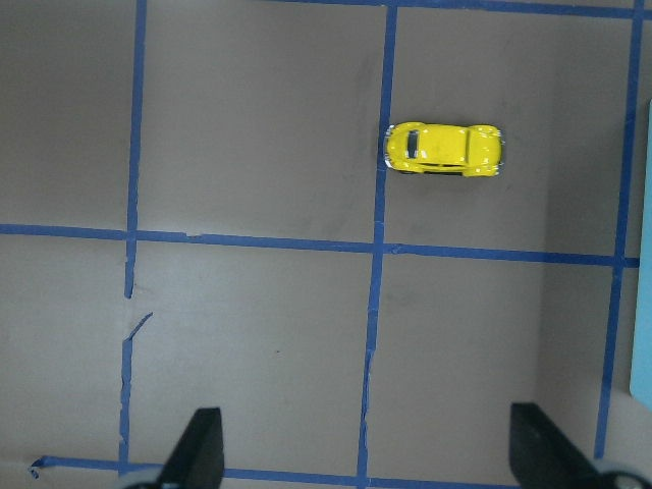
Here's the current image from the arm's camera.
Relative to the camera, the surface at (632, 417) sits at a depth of 48 centimetres.
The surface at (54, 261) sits 48 centimetres from the camera.
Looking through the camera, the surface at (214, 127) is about 47 centimetres away.
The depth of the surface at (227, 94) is 46 centimetres.
